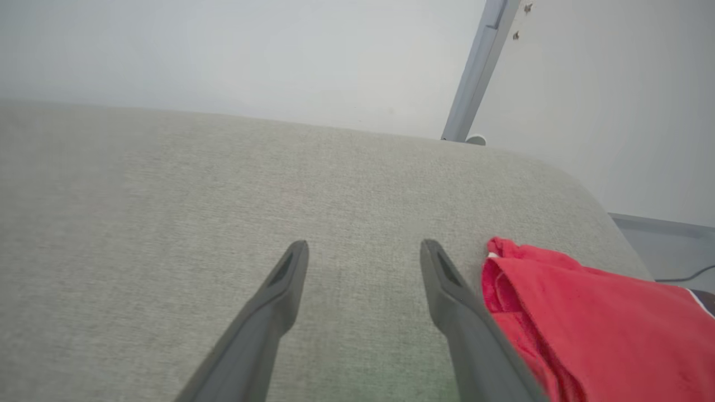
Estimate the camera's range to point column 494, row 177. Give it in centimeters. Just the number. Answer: 31.5
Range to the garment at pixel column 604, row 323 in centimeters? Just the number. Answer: 14.2
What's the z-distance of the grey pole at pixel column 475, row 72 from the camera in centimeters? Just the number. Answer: 46.6
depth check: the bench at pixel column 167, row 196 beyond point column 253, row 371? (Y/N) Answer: Y
